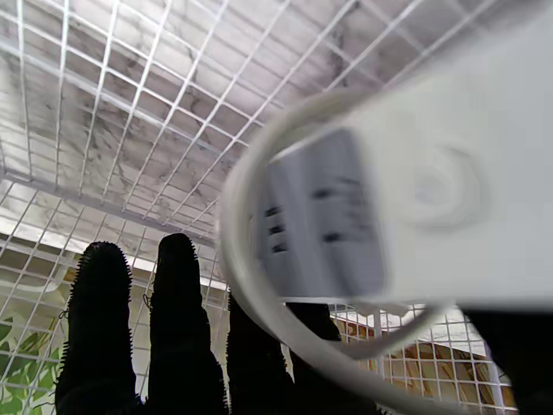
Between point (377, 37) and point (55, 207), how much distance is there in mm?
292

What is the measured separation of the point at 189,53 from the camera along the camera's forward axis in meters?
0.125

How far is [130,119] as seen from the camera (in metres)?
0.156

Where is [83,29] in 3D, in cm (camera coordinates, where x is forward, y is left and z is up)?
(12.0, 7.6, 7.0)

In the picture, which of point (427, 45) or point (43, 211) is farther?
point (43, 211)

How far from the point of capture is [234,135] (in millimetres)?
163

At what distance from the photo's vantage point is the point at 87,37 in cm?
12.3

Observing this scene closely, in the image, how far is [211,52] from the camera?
0.124m

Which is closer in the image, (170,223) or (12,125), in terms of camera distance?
(12,125)

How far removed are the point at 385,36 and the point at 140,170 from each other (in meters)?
0.162

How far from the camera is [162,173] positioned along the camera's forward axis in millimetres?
204

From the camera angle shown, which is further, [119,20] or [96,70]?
[96,70]

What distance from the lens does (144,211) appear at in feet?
0.833

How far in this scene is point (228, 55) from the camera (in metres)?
0.124

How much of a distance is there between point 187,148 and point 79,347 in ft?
0.383

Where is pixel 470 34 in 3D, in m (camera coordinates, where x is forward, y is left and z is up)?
(0.107, -0.064, 0.057)

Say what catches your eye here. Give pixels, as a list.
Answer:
- white power strip (451, 190)
